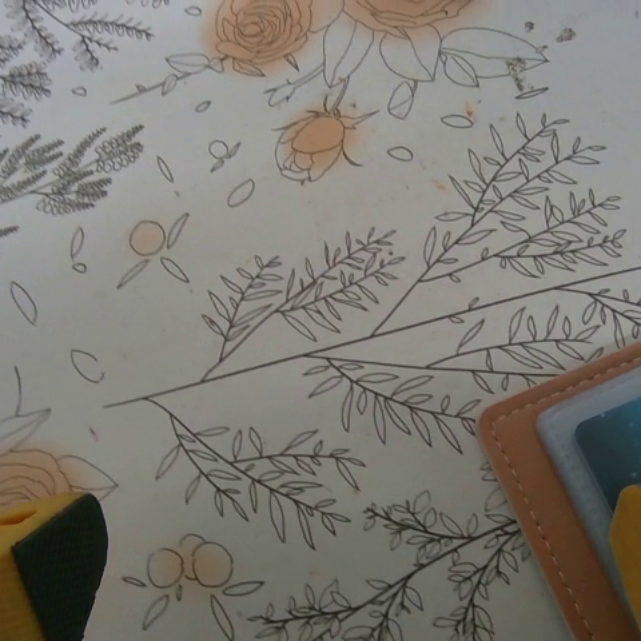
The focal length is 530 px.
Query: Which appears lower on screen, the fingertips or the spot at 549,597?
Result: In the picture, the spot at 549,597 appears lower than the fingertips.
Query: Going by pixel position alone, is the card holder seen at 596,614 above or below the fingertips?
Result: The card holder seen at 596,614 appears below the fingertips in the picture.
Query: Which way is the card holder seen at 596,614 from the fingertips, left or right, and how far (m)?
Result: Maybe 0.046 metres to the right.
